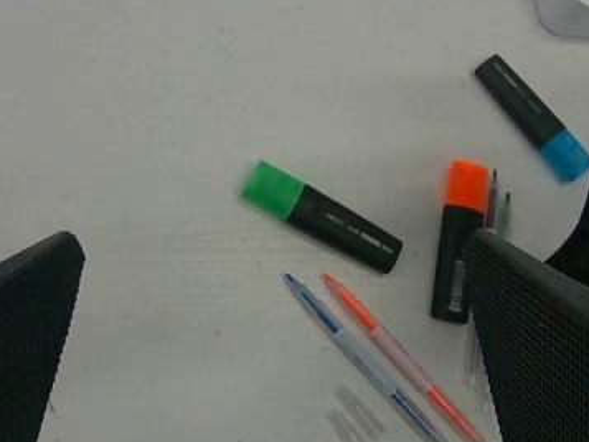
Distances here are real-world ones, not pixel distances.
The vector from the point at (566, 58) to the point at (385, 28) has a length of 14.6cm.
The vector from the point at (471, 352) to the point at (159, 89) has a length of 25.8cm.
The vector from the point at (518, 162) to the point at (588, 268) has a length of 13.4cm.
